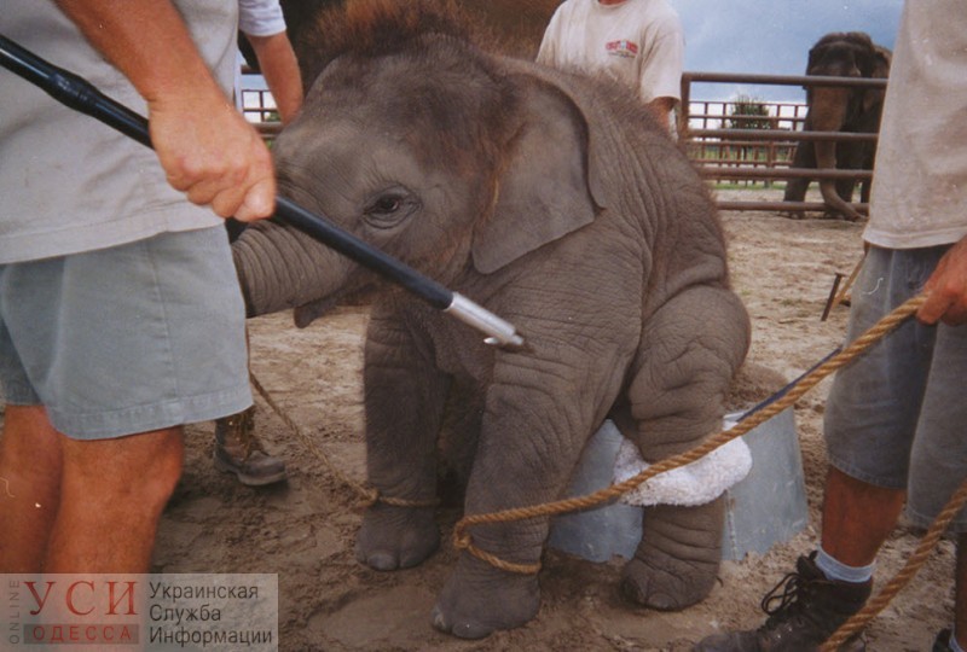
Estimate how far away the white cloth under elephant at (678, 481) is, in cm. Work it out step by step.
Endpoints: (612, 472), (750, 471)
Actual size ≈ 37.4 cm
Size in the image = sqrt((750 - 612)^2 + (472 - 471)^2) = 138 px
Focal length ≈ 830 px
Distance = focal length * actual size / size in the image = 830 * 37.4 / 138 = 224.9 cm
